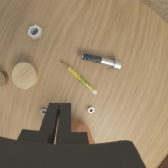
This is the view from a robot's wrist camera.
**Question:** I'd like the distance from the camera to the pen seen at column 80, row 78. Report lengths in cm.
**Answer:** About 21.8 centimeters from the camera.

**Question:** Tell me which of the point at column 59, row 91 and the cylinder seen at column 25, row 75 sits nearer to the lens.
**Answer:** The cylinder seen at column 25, row 75 is closest.

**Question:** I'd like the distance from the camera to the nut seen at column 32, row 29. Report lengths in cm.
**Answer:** Estimated at 18.7 centimeters.

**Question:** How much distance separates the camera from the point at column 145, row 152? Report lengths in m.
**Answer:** The camera is 0.317 meters from the point at column 145, row 152.

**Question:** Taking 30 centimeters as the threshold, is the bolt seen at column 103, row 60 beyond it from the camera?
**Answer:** No

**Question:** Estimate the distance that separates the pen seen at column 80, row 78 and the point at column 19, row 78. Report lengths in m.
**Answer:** Around 0.119 meters, point to point.

